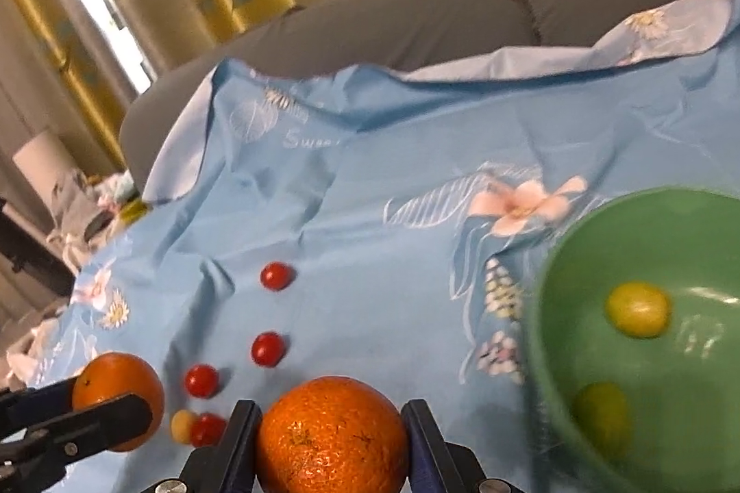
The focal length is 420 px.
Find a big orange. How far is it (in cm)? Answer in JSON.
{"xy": [331, 454], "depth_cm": 9.2}
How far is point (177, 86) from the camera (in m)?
0.65
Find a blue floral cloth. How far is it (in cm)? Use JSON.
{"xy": [415, 201], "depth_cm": 35.7}
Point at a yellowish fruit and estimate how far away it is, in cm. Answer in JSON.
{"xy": [640, 309], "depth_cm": 20.2}
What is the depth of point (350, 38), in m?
0.54
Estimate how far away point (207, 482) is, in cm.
8.0
